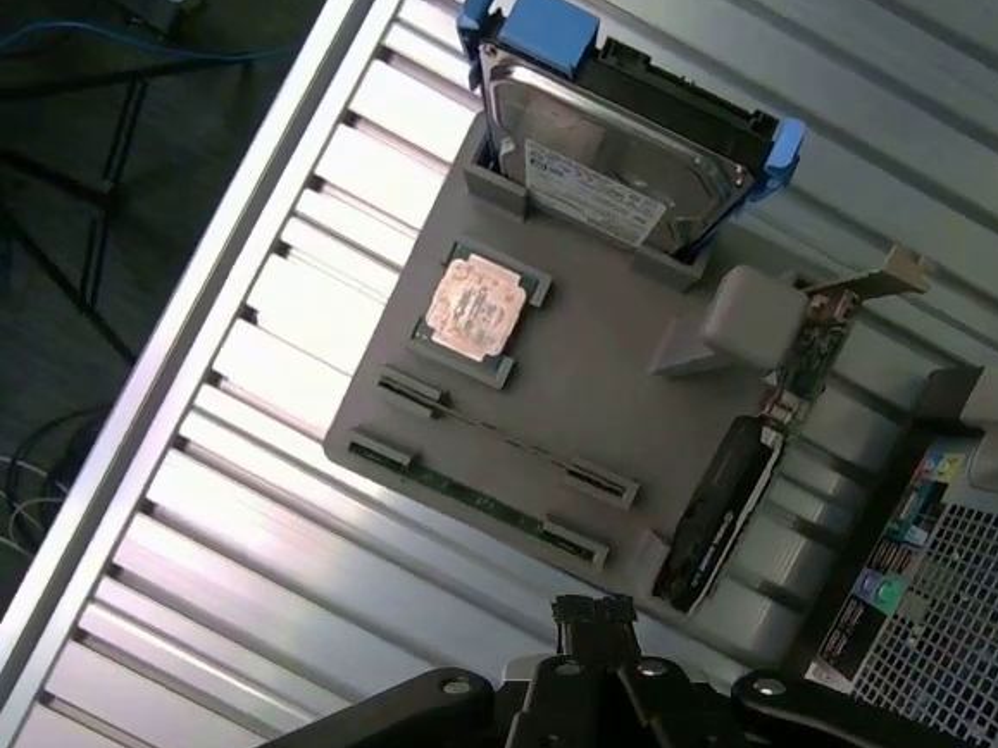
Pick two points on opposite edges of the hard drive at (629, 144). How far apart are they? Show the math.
Real span ≈ 10.6 cm
Endpoints: (473, 62), (743, 204)
Apparent span = √((743 - 473)² + (204 - 62)²) = 305 px
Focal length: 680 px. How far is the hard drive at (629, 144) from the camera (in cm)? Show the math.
Depth = focal length × real span / apparent span = 680 × 10.6 / 305 = 23.6 cm
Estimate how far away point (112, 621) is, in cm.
36.9
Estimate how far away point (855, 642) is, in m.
0.333
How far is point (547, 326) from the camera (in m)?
0.360
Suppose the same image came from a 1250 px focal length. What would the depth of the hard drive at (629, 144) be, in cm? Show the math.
Depth = focal length × real span / apparent span = 1250 × 10.6 / 305 = 43.4 cm
